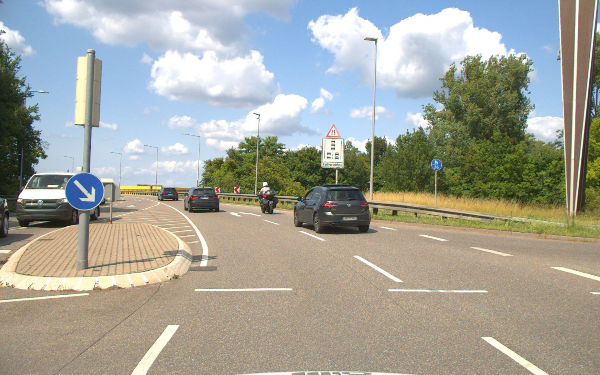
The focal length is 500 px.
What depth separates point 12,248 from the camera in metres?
12.4

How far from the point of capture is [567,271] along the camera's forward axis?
30.0 feet

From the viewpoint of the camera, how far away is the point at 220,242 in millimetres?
13838

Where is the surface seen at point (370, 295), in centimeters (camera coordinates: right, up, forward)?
(93, -151, 721)

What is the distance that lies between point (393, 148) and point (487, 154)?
14.0m

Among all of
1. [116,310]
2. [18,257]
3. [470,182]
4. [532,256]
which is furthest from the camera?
[470,182]

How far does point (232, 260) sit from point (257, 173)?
49.9m

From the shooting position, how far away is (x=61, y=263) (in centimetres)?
892

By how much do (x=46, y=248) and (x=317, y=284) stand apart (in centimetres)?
675

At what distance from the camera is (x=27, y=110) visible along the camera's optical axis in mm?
34338

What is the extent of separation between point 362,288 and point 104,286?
3891 mm

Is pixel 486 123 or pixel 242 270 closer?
pixel 242 270

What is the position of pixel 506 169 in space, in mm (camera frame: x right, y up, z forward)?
(25750, 1771, 64409)

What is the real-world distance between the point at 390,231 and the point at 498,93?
6463 cm

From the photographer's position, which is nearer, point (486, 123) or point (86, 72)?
point (86, 72)

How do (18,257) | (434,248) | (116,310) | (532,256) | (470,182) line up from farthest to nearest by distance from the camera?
(470,182), (434,248), (532,256), (18,257), (116,310)

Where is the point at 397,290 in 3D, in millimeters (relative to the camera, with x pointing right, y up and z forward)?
(1377, -1500, 7493)

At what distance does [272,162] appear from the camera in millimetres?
68417

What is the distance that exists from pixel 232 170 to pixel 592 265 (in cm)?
6172

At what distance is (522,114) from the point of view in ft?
261

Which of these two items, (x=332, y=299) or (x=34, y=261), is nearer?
(x=332, y=299)

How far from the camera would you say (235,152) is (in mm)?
71022

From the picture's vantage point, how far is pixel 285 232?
16119 mm
